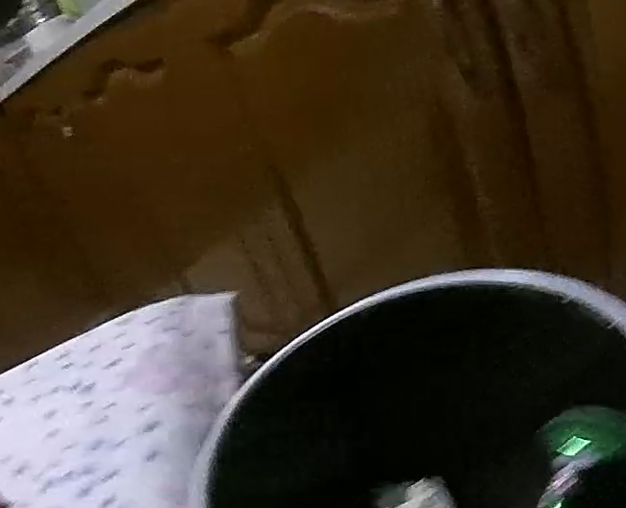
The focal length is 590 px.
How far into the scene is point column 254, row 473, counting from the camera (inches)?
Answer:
10.5in
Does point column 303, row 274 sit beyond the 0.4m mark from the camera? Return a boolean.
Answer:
True
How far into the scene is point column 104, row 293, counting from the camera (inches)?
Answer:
64.7in
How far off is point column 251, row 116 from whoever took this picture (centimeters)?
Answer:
79.0cm
